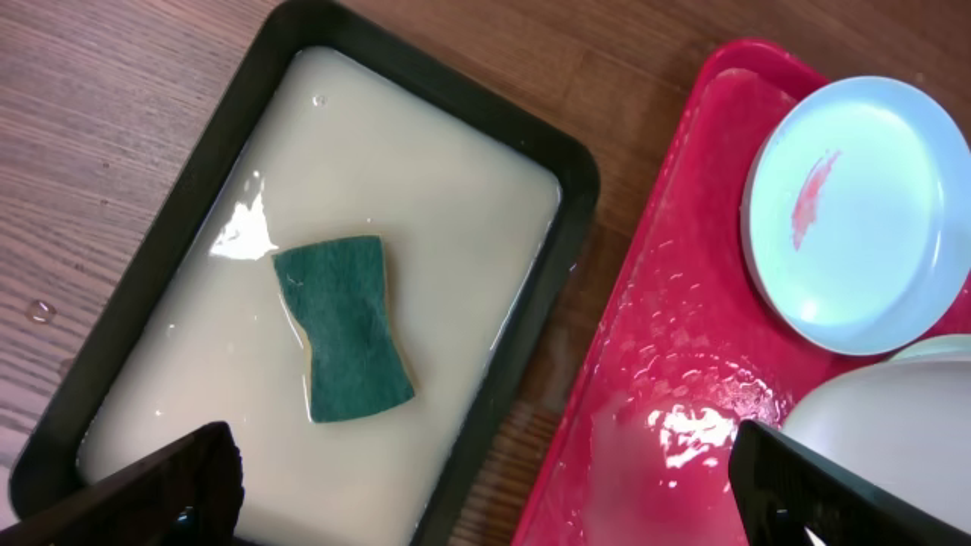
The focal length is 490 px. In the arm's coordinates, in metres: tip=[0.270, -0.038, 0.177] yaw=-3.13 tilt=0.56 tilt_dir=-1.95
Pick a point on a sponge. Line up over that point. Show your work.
Sponge: pixel (331, 270)
Where the gripper would land: (405, 354)
Gap right in the picture ≈ -0.039 m
Gap up in the picture ≈ 0.044 m
Picture right, in the arm's axes = (cos(yaw), sin(yaw)) = (cos(-3.13), sin(-3.13)) = (-1.000, -0.012)
Picture up, in the arm's axes = (-sin(yaw), cos(yaw)) = (0.012, -1.000)
Move = gap right × picture right + gap up × picture up = -0.039 × (-1.000, -0.012) + 0.044 × (0.012, -1.000) = (0.040, -0.044) m
New position = tip + move = (0.270, -0.038) + (0.040, -0.044) = (0.310, -0.082) m
Distance to move = √(0.040² + (-0.044)²) = 0.059 m
Lined up before the move (within 0.02 m)? 0.059 ≥ 0.02, so no
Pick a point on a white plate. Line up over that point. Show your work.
White plate: pixel (857, 190)
Where the gripper would land: (405, 354)
Gap right in the picture ≈ 0.321 m
Gap up in the picture ≈ 0.113 m
Picture right, in the arm's axes = (cos(yaw), sin(yaw)) = (cos(-3.13), sin(-3.13)) = (-1.000, -0.012)
Picture up, in the arm's axes = (-sin(yaw), cos(yaw)) = (0.012, -1.000)
Move = gap right × picture right + gap up × picture up = 0.321 × (-1.000, -0.012) + 0.113 × (0.012, -1.000) = (-0.320, -0.117) m
New position = tip + move = (0.270, -0.038) + (-0.320, -0.117) = (-0.050, -0.155) m
Distance to move = √((-0.320)² + (-0.117)²) = 0.341 m
Lined up before the move (within 0.02 m)? 0.341 ≥ 0.02, so no
